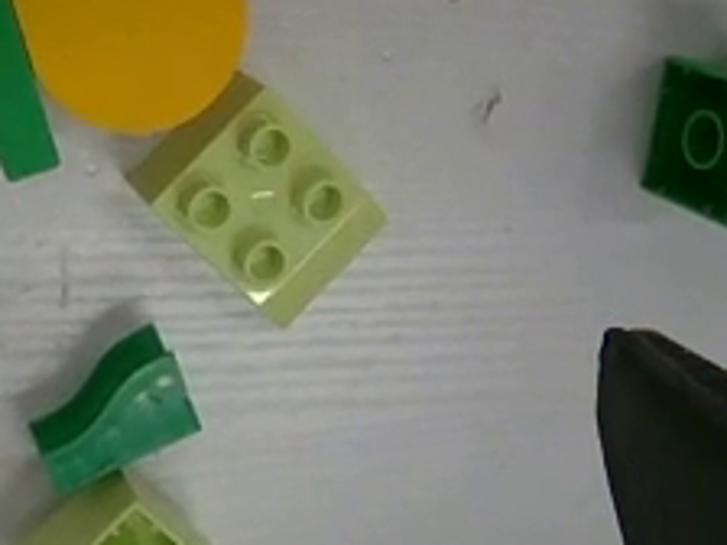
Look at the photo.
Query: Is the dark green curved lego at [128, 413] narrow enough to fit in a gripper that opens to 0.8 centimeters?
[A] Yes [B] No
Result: [B]
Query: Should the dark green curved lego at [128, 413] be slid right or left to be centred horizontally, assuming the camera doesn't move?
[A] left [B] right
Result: [B]
